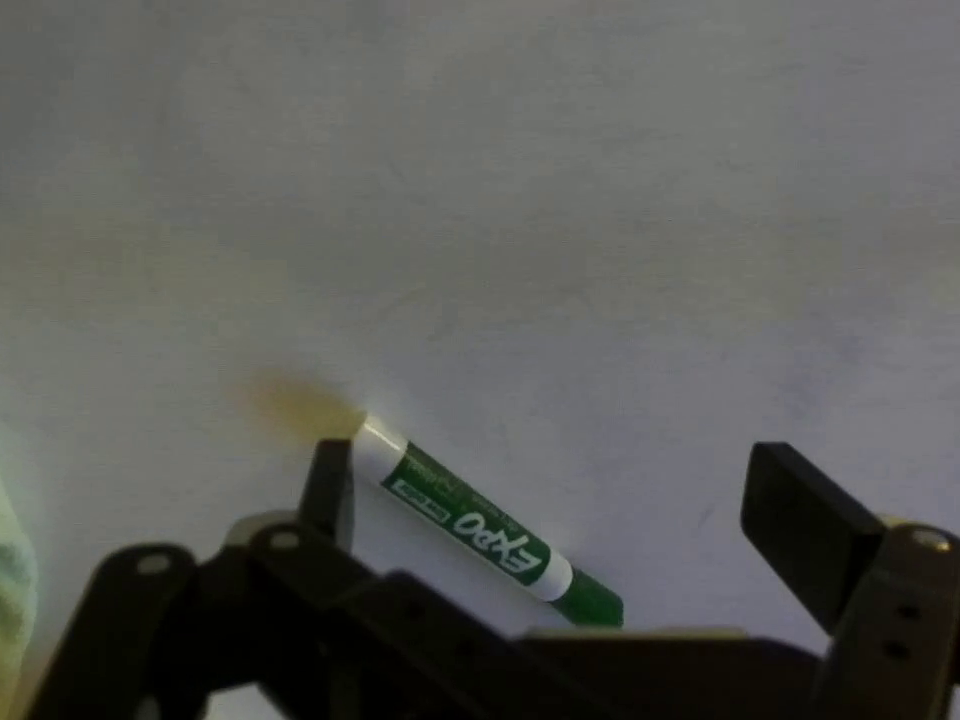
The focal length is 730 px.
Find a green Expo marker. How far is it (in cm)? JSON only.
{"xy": [390, 463], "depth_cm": 23.8}
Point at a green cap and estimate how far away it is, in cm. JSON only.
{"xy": [590, 606], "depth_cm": 25.7}
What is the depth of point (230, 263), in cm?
22.5
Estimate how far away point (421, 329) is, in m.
0.24
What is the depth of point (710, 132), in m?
0.23
